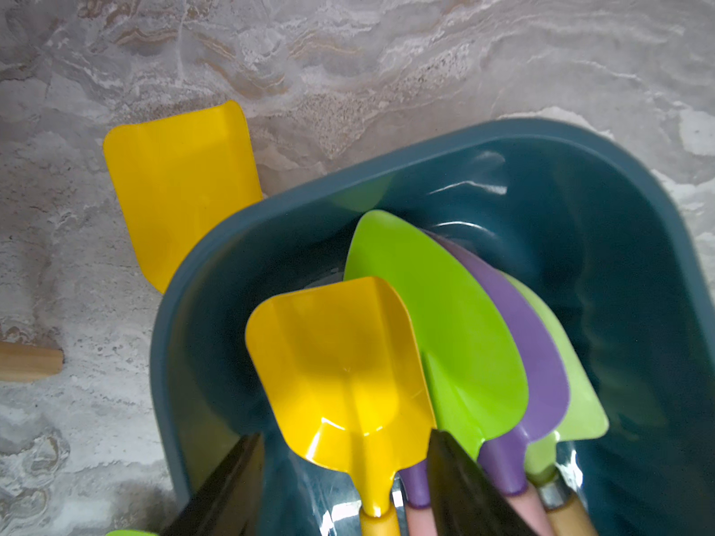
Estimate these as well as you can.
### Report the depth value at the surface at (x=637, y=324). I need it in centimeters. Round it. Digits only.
11

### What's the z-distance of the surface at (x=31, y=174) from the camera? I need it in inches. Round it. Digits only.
6

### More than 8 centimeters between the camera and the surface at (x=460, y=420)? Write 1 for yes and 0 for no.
1

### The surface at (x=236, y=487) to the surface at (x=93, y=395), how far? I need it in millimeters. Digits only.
137

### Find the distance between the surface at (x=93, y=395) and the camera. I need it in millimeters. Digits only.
149

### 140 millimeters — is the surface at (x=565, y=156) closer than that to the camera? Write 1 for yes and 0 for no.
1

